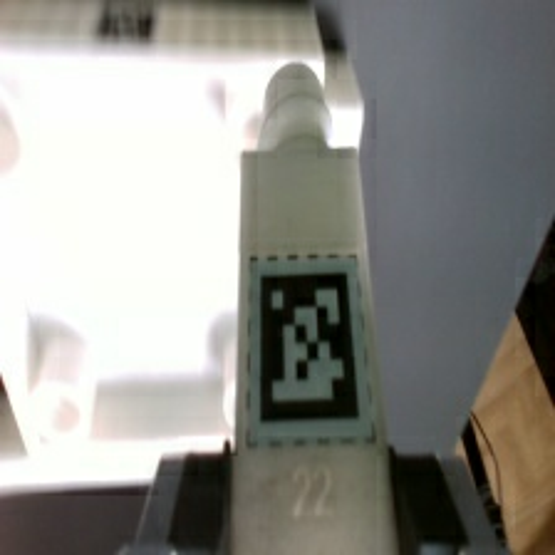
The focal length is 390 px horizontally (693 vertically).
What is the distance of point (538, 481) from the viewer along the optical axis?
1739 mm

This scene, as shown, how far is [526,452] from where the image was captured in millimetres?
1629

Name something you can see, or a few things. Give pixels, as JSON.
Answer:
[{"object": "leg", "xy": [308, 298]}]

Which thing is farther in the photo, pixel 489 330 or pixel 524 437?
pixel 524 437

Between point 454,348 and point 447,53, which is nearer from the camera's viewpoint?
point 447,53

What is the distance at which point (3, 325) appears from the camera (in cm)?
22.0

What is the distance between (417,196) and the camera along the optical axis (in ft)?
0.786

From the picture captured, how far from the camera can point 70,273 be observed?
22.8 cm

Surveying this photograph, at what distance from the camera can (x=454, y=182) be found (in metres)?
0.239

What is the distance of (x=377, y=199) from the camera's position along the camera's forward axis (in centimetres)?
23.7

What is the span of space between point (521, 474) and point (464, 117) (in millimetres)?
1820

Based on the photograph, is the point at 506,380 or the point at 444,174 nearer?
the point at 444,174

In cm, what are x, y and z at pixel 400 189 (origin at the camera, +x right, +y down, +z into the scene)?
(7.1, -2.8, 23.5)

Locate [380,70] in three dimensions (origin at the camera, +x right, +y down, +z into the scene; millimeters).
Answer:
(51, -59, 204)

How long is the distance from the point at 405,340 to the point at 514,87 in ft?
0.393

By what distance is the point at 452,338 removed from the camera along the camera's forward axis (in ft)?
0.980

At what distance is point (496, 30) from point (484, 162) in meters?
0.048

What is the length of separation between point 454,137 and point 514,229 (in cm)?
7.1
